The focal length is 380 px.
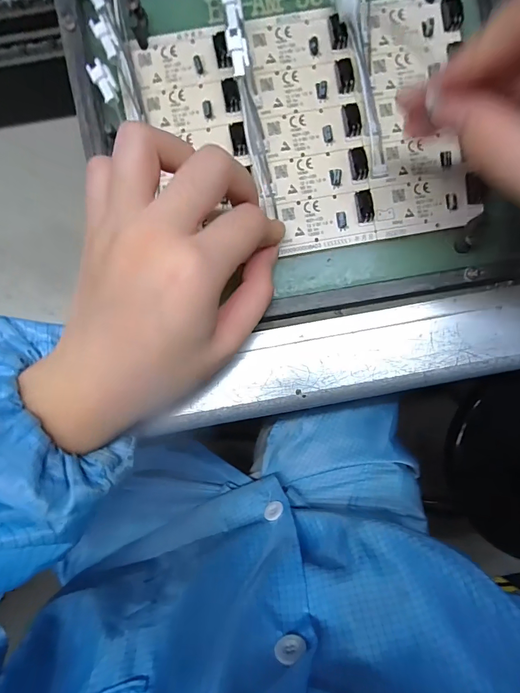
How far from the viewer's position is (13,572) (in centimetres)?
20.4

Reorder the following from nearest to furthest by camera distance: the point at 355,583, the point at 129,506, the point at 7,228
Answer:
the point at 355,583 < the point at 7,228 < the point at 129,506

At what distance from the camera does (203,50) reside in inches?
9.16

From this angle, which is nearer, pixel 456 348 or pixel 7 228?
pixel 456 348

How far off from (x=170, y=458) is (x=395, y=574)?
12.04 inches

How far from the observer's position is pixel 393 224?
227 mm

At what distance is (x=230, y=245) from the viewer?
171 millimetres

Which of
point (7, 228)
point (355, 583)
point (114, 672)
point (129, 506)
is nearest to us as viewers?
point (114, 672)

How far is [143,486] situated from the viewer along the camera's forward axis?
46.0 cm

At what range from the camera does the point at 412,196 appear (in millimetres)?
228

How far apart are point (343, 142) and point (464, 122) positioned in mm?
84

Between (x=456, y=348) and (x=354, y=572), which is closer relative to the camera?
(x=456, y=348)

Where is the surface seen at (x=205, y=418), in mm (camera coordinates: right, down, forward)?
(-31, 43, 217)

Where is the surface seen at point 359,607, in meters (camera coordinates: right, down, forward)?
(0.068, 0.176, 0.236)

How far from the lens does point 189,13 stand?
0.772 ft

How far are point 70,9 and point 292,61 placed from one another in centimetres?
12.0

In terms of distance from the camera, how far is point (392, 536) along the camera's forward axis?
266 millimetres

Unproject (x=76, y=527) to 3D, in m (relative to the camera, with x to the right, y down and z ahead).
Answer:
(-0.099, 0.099, 0.203)

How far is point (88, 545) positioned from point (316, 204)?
1.439 ft

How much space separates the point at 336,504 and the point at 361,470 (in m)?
0.046

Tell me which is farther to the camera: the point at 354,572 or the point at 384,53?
the point at 354,572

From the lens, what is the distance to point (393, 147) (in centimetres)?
22.9

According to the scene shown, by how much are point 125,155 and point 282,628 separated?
28.2cm
